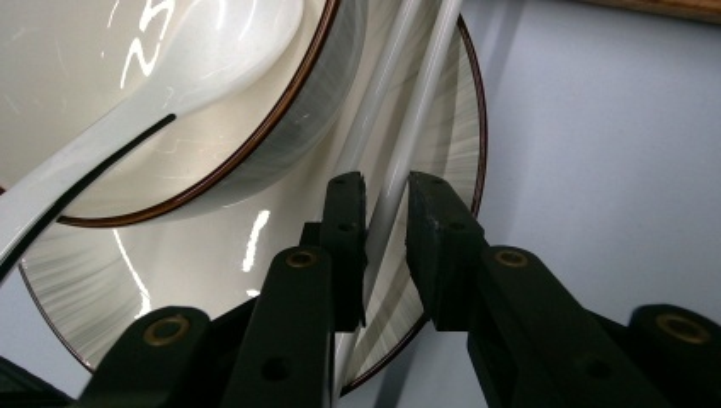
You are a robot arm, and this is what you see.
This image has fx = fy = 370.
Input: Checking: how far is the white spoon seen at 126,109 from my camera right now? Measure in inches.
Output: 3.9 inches.
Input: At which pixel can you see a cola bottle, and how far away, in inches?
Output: Not in the image.
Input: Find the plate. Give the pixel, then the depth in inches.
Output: 170,281, 6.0 inches
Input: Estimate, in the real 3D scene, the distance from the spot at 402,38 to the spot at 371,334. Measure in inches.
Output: 3.8 inches.
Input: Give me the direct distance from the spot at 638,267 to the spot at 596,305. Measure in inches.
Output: 0.7 inches.
